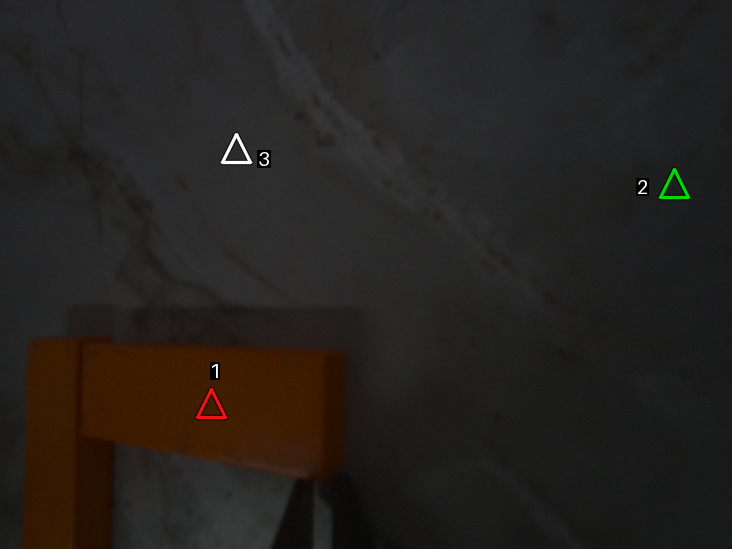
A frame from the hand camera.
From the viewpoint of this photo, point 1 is 9.4cm away.
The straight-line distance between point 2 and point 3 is 11.2cm.
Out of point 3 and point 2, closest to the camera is point 2.
